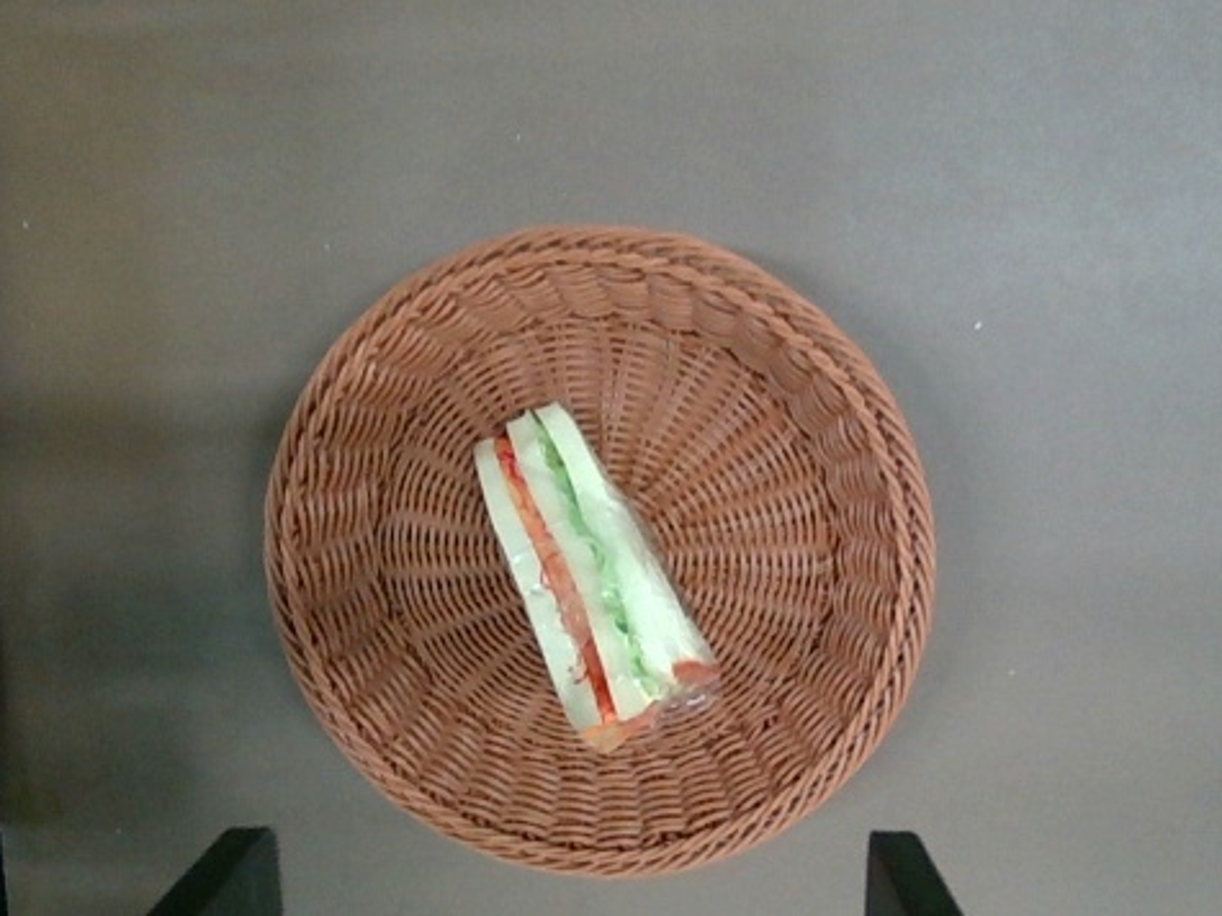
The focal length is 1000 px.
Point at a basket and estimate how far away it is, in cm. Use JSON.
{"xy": [755, 436], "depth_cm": 46.2}
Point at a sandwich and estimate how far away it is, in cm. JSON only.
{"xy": [629, 659], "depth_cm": 38.3}
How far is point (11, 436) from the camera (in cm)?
49.8
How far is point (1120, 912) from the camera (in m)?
0.518
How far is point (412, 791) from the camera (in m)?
0.465
